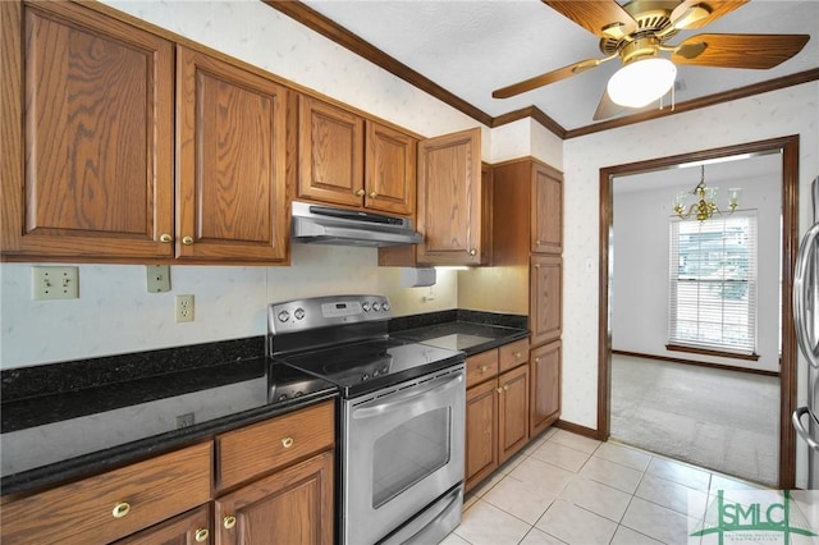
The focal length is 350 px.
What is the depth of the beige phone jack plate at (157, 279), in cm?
139.4
